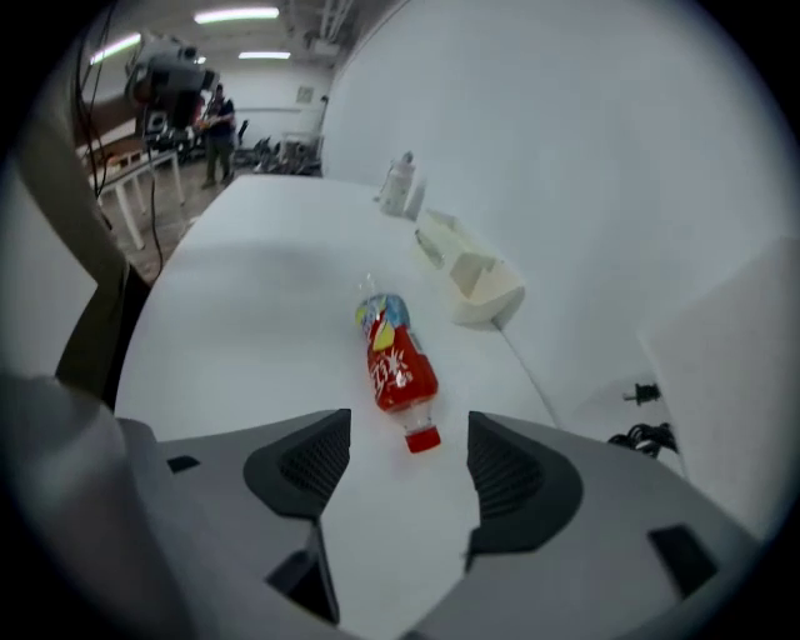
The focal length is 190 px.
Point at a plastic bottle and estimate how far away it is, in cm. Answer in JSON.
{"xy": [401, 371], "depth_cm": 17.0}
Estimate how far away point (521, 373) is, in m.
0.298
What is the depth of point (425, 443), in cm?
16.4
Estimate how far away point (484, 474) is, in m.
0.070
